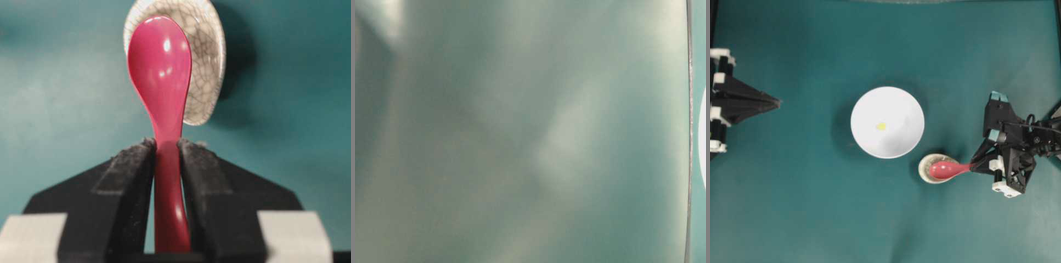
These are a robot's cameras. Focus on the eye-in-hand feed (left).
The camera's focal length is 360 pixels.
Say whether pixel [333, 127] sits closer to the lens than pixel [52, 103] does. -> yes
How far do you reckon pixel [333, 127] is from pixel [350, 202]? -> approx 46mm
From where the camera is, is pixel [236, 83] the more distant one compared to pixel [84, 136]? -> no
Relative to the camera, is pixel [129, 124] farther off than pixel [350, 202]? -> yes
